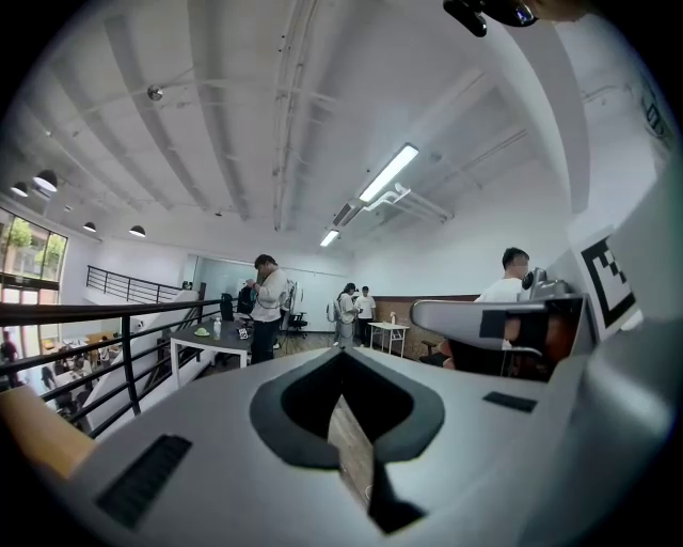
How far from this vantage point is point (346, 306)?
120.76 inches

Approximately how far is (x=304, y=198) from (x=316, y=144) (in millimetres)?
1531

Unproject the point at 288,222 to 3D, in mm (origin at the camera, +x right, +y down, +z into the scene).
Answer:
(-1666, -1463, 4815)

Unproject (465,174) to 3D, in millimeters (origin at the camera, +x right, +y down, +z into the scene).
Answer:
(1772, -1346, 1745)

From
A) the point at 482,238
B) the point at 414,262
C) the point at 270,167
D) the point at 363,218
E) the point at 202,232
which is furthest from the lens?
the point at 202,232

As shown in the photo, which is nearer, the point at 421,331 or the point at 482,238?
the point at 482,238

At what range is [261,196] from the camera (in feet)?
11.927

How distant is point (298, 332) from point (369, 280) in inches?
114.27

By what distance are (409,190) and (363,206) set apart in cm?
82.7

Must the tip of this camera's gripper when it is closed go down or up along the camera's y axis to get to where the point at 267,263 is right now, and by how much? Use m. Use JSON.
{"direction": "up", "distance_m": 0.124}

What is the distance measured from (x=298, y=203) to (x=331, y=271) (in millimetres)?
2698

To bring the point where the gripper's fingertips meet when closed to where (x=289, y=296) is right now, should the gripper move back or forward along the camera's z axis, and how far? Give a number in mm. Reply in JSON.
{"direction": "forward", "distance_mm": 1842}

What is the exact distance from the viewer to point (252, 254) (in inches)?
193.38

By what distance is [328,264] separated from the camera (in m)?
5.680

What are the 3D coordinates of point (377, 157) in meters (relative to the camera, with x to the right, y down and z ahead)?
(0.554, -1.726, 2.157)

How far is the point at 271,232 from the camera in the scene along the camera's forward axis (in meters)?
5.177

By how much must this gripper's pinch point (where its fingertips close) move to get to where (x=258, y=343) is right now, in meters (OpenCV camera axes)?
(-0.936, 0.784, 1.478)

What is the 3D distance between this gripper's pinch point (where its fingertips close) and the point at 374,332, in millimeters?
4232

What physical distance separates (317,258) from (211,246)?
363.8 cm

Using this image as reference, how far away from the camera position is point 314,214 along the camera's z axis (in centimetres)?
418.0

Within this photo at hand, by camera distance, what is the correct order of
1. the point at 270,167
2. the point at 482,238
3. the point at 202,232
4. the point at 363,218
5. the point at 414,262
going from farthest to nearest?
the point at 202,232
the point at 363,218
the point at 414,262
the point at 270,167
the point at 482,238

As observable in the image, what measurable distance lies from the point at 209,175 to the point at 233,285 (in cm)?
338.7

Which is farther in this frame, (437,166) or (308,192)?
(308,192)

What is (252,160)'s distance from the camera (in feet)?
8.173

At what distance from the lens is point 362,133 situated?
179.3cm

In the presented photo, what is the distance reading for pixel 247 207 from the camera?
4227 millimetres

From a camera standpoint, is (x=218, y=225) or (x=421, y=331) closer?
(x=421, y=331)
